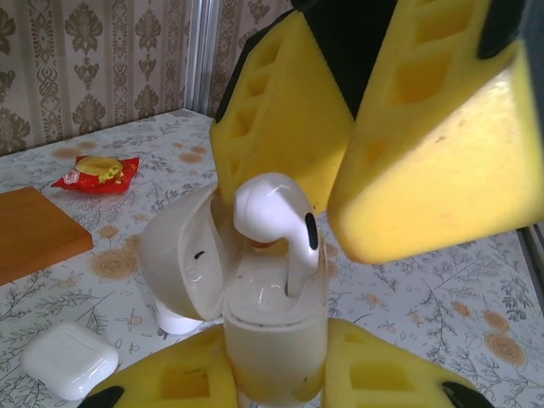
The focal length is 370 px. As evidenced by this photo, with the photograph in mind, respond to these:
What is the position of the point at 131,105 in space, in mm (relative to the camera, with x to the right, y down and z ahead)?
(-271, -189, 710)

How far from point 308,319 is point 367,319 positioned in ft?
1.07

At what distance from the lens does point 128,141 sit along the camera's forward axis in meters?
0.62

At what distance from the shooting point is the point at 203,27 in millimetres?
785

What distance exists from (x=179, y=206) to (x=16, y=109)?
571 millimetres

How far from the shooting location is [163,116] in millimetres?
761

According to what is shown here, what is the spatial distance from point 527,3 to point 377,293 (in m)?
0.38

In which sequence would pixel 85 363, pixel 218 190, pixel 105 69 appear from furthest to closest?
pixel 105 69 → pixel 85 363 → pixel 218 190

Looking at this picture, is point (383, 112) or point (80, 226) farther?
point (80, 226)

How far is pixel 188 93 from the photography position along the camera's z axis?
33.36 inches

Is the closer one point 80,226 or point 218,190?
point 218,190

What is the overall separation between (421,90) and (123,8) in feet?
2.26

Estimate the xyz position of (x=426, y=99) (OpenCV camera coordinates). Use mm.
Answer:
(25, -17, 59)

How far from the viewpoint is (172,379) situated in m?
0.07

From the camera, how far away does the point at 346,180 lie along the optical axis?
0.203 feet

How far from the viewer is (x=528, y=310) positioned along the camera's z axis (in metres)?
0.43

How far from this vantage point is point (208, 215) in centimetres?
7.7
